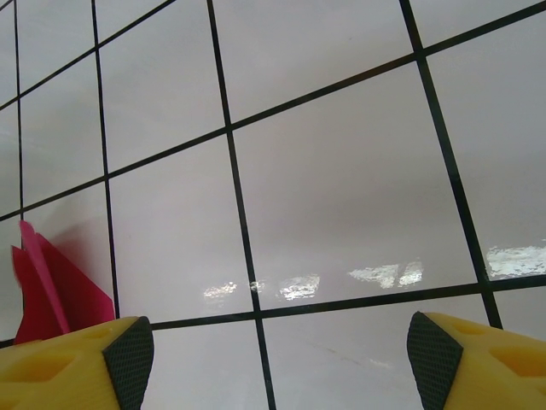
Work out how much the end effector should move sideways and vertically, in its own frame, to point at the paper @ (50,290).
150 millimeters left / 75 millimeters down
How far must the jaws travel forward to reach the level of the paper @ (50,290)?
106 millimeters
